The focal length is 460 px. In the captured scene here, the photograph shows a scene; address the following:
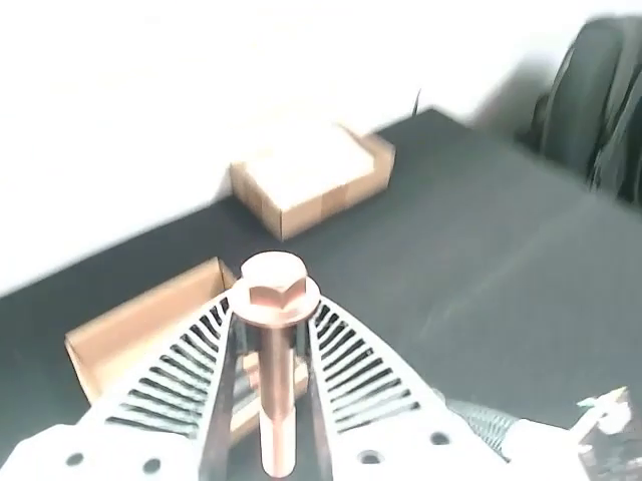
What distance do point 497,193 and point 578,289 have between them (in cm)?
20.4

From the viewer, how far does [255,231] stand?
2.193 feet

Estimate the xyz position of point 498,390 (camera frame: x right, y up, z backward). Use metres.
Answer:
(0.198, -0.166, -0.485)

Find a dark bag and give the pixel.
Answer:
(603, 110)

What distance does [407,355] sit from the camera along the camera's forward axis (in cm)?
50.3

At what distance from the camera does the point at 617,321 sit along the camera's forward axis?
58.3 cm

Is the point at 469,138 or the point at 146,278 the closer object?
the point at 146,278

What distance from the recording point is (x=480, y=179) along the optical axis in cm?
77.9

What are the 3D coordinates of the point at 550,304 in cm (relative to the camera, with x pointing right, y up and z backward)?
(30.8, -9.0, -58.8)

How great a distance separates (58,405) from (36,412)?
2.1cm

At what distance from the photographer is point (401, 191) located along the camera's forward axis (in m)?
0.724

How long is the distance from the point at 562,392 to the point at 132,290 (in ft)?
1.672

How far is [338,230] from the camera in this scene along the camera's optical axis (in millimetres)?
638

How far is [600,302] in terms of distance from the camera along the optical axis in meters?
0.604

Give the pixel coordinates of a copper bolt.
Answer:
[273,352]

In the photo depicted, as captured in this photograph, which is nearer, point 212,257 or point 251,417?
point 251,417

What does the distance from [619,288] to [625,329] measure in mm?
76

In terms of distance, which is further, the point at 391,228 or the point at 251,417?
the point at 391,228

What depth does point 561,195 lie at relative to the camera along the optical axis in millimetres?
778
